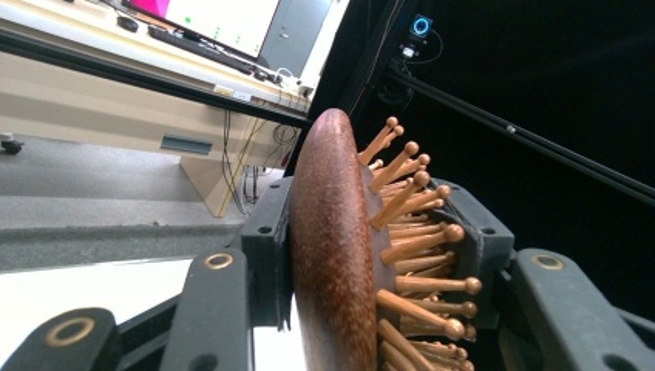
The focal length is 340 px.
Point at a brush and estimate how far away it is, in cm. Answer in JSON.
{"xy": [340, 262], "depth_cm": 6.9}
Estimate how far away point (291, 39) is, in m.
4.582
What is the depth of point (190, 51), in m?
1.385
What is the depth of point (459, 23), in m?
1.284
